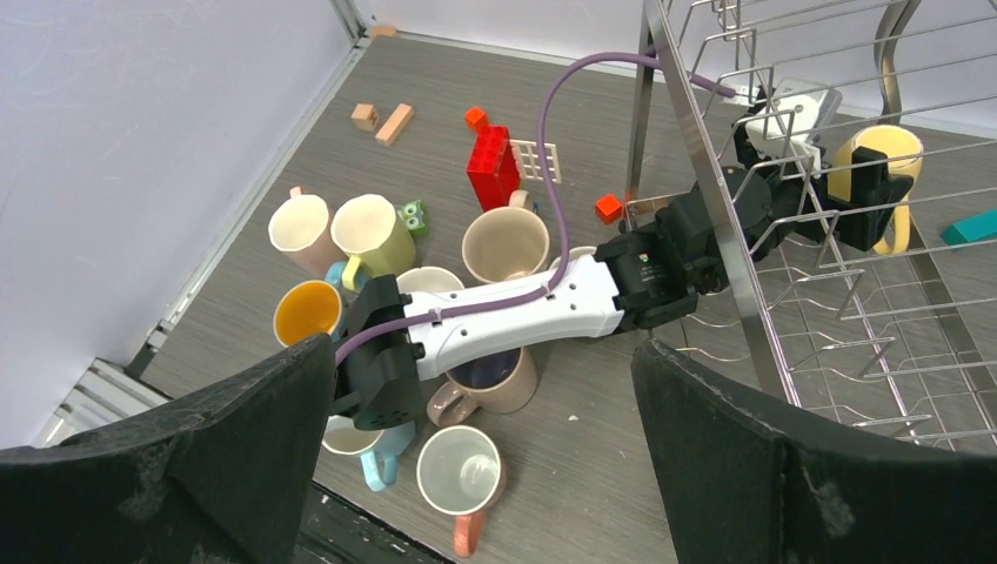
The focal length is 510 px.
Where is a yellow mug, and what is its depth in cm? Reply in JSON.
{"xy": [372, 235], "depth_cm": 61.6}
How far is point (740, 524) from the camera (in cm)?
8.6
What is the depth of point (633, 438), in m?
0.559
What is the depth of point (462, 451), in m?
0.541
